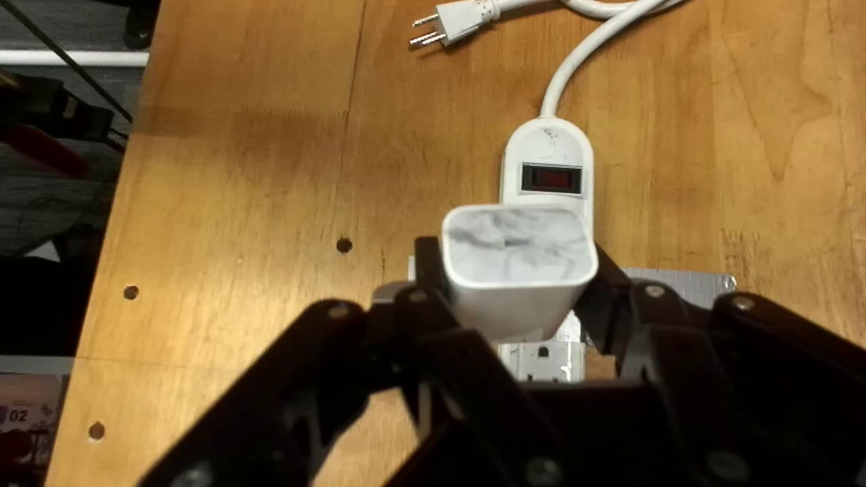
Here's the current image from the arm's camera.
(1) need width of the white block
No need to be exact.
Solution: ~0.04 m
